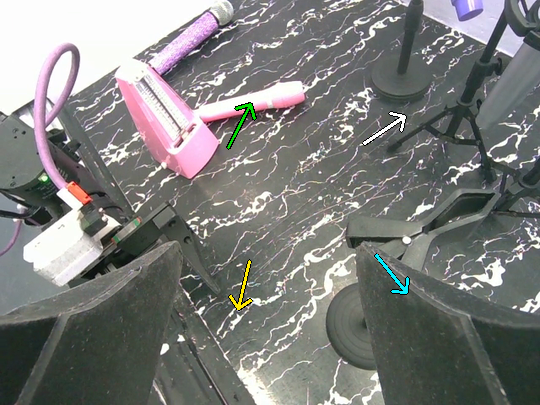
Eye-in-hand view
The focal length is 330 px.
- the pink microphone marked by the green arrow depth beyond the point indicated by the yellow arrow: 139 mm
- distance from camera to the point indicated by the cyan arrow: 93 mm
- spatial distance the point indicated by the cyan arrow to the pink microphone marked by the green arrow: 573 mm
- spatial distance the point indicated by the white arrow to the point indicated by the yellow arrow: 424 mm
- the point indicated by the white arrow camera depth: 577 mm
